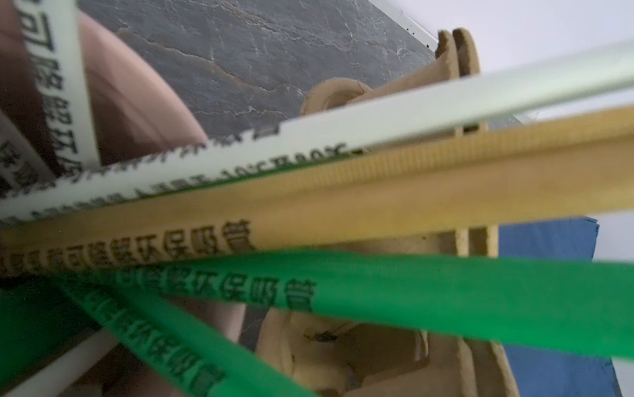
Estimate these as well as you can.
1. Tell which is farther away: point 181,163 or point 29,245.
point 29,245
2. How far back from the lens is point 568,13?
35.0 centimeters
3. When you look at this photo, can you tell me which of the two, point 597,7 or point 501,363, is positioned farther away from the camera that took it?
point 597,7
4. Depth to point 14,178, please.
9.3 centimeters
